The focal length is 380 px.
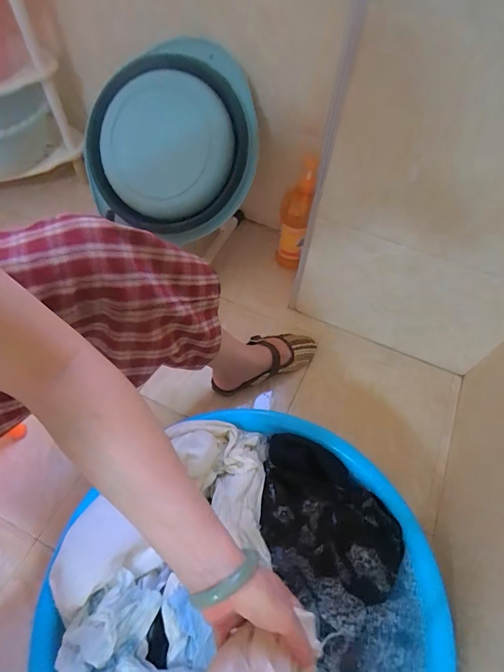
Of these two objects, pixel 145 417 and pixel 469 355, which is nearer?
pixel 145 417

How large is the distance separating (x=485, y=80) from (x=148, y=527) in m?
0.58

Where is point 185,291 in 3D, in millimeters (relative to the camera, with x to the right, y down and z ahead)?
(-94, -63, 536)

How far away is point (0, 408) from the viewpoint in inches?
17.50

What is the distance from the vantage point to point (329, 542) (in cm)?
51.9

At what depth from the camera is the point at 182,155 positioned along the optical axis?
2.557 ft

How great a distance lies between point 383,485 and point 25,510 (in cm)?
60.4

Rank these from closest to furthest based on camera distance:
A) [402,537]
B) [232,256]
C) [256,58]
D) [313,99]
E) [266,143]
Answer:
[402,537] < [313,99] < [256,58] < [266,143] < [232,256]

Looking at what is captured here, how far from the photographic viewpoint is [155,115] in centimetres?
75.6

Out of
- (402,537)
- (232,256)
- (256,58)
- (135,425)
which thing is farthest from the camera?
(232,256)

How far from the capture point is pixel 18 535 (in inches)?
25.28

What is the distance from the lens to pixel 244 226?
3.467 feet

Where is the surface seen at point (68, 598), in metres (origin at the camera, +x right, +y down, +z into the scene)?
(-0.209, 0.300, 0.432)

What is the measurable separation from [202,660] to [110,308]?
0.42m

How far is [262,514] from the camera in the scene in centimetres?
53.4

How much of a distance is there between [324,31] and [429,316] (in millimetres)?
505

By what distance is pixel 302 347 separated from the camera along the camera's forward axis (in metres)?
0.81

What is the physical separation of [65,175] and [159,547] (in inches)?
43.16

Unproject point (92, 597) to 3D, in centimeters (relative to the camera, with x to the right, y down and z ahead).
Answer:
(-18.6, 30.6, 44.3)

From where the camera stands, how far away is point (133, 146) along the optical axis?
78.1 cm

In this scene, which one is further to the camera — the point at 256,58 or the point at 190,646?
the point at 256,58

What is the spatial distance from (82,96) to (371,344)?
92.8 cm

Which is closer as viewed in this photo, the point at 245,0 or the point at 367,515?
the point at 367,515
